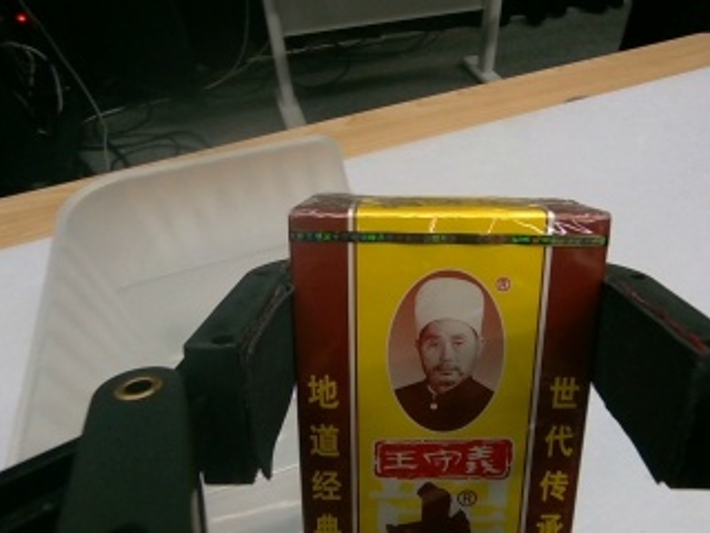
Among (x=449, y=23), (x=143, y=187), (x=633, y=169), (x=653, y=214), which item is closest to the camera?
(x=143, y=187)

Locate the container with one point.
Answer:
[178, 256]

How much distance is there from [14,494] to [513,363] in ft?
0.25

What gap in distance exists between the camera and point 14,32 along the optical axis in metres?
1.39

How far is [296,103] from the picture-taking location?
1511mm

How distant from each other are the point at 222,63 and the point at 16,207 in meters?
1.40

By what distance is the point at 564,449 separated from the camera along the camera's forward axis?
0.296 ft

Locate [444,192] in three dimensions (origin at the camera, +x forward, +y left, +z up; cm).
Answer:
(34.2, -6.5, 5.3)

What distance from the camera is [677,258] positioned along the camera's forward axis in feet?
0.93

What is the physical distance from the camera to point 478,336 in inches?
3.45

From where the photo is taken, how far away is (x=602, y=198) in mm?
325

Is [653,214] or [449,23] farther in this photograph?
[449,23]

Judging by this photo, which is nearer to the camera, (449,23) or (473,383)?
(473,383)

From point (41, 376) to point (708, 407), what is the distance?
0.18 meters

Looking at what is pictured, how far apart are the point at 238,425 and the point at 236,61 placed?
176.1cm

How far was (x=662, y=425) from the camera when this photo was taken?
6.9 centimetres

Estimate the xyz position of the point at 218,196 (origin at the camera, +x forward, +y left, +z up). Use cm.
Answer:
(24.2, 6.6, 3.4)

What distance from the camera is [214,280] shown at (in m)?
0.23
